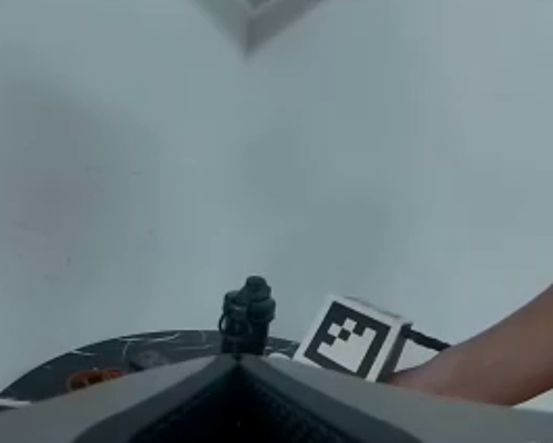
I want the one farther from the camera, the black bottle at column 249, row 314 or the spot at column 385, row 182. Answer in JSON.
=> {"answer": "spot at column 385, row 182"}
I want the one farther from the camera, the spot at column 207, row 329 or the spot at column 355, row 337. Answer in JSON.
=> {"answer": "spot at column 207, row 329"}
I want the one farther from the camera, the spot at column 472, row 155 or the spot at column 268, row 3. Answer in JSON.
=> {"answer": "spot at column 268, row 3"}
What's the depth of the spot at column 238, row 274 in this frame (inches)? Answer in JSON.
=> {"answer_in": 44.0}
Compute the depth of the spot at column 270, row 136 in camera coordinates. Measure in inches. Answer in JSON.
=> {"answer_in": 42.3}
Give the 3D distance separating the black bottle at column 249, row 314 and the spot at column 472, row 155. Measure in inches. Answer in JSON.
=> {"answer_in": 32.2}
